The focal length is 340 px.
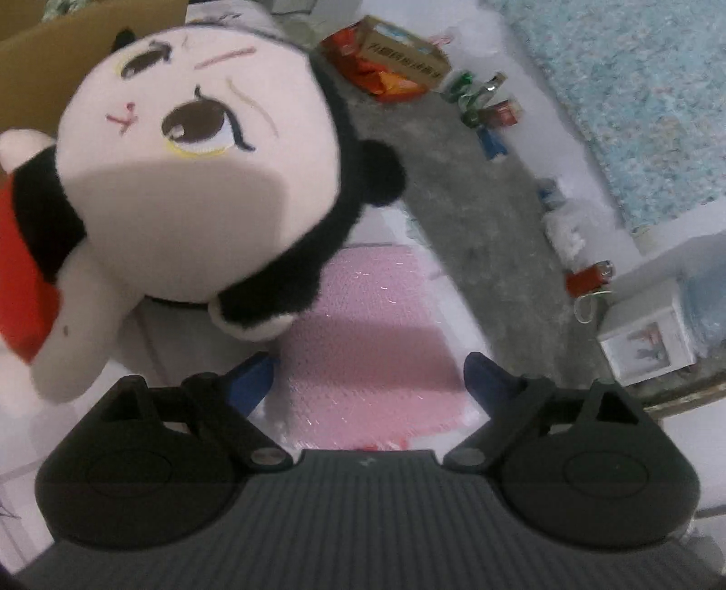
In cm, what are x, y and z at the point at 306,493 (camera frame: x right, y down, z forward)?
(-1.0, 3.2, 4.9)

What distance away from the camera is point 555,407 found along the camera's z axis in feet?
0.264

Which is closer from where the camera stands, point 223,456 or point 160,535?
point 160,535

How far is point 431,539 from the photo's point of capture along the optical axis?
40mm

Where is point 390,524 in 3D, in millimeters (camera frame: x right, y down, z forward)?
(3, 34, 43)

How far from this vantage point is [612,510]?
0.037m

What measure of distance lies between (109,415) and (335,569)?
0.069 meters

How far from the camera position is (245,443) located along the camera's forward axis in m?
0.062

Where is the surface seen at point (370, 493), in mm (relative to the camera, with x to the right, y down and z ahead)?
(0, 32, 49)

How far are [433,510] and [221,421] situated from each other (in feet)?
0.167

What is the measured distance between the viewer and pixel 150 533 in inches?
1.35

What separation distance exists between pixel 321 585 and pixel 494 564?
0.024 metres

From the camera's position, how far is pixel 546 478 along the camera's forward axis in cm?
4.9

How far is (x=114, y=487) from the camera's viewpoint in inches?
1.57

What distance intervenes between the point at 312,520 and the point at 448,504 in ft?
0.072

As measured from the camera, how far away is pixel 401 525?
4.3 centimetres

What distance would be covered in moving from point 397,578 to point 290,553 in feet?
0.050

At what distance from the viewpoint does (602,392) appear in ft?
0.246

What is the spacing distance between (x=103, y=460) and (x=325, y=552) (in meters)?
0.047
